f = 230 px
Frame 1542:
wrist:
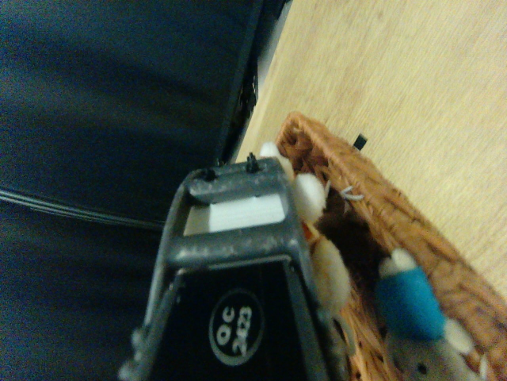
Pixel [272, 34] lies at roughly 0.510 m from the camera.
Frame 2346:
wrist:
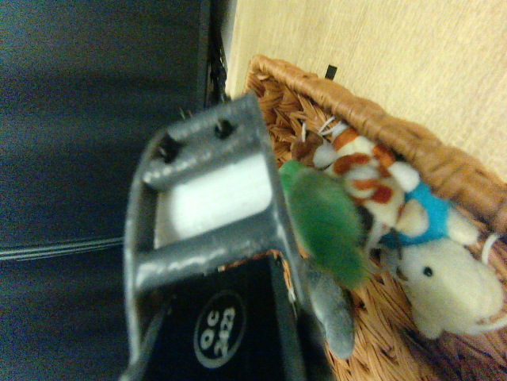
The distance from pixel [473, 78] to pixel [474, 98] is 0.010 m.
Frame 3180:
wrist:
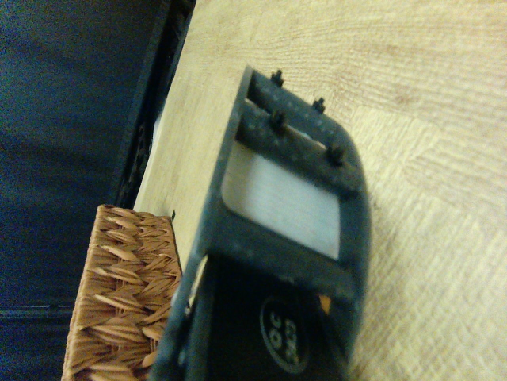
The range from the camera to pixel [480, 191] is 0.063 m.
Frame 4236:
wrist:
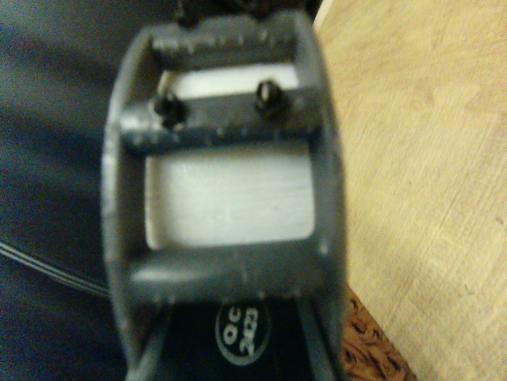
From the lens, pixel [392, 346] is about 0.157 m away.
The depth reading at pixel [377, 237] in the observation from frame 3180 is 0.083 m.
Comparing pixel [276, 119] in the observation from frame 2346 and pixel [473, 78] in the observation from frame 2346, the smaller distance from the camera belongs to pixel [473, 78] in the observation from frame 2346.
